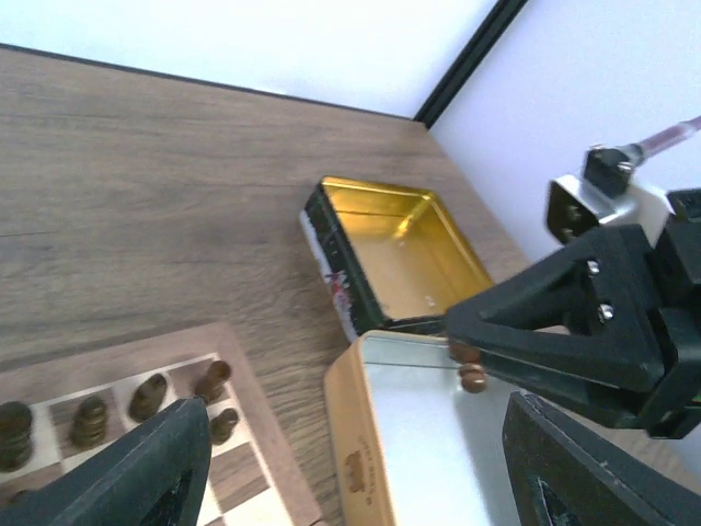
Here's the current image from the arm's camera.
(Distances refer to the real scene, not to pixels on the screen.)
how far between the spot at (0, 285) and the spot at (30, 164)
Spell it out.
Twelve centimetres.

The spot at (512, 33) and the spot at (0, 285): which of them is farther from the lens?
The spot at (512, 33).

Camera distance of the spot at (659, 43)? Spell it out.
Fifty-six centimetres.

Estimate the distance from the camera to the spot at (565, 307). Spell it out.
Nineteen centimetres.

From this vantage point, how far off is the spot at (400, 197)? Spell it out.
Fifty-one centimetres.

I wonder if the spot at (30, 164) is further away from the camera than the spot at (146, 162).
No.

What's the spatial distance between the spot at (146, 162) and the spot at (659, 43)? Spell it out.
Sixty-five centimetres.

